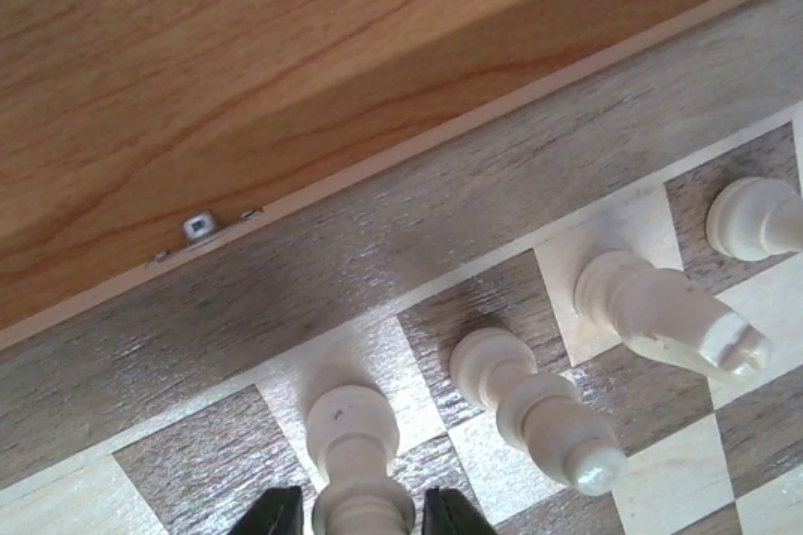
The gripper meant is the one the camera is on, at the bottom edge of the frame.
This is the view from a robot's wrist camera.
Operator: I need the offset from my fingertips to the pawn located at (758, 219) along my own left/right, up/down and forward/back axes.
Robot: Right by 3 inches; up by 2 inches; forward by 2 inches
